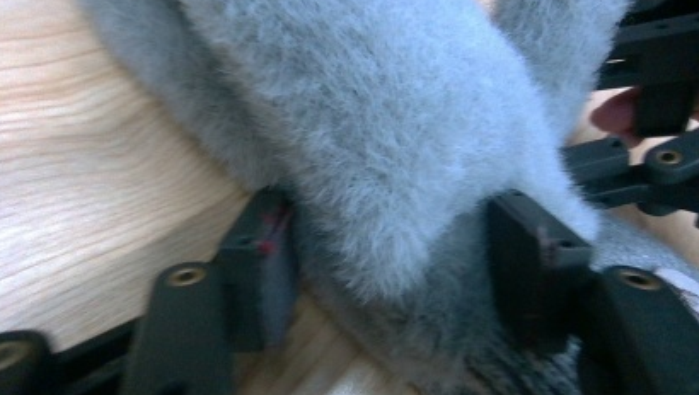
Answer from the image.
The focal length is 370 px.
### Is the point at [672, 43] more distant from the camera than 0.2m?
no

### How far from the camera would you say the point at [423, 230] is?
8.2cm

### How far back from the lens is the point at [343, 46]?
7.3cm

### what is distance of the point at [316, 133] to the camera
7.6cm

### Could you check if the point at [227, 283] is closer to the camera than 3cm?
no

